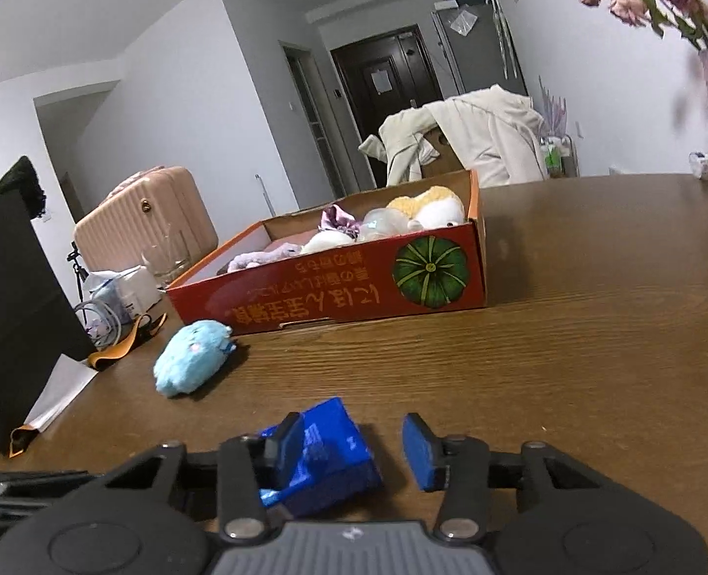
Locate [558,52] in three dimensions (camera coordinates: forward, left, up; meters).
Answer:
(1.336, -1.000, 1.221)

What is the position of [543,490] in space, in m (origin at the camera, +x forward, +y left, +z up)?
(0.060, -0.040, -0.040)

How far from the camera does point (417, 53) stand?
3.884m

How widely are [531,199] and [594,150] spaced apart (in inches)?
49.89

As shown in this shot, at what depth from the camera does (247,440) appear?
9.0 cm

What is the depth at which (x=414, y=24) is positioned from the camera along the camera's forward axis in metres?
3.691

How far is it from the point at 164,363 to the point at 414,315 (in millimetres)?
232

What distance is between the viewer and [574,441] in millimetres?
142

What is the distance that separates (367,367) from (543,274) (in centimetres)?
17.5

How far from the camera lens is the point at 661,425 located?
0.410 feet

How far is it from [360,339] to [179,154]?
3.314 m

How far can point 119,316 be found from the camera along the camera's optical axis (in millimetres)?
584

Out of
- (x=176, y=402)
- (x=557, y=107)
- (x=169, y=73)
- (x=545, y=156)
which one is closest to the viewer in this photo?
(x=176, y=402)

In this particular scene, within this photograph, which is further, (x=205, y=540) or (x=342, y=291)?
(x=342, y=291)

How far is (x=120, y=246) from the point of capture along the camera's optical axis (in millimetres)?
660

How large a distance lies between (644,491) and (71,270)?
3.089 meters

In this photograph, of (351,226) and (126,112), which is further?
(126,112)

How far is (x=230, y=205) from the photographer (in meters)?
3.045

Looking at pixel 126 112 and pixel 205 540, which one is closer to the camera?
pixel 205 540

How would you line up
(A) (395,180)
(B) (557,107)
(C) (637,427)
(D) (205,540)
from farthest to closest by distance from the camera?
(B) (557,107)
(A) (395,180)
(C) (637,427)
(D) (205,540)

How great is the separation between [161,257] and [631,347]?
0.711 metres

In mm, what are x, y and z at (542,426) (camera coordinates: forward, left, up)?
(158, -96, -68)

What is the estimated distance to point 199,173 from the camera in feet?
9.700
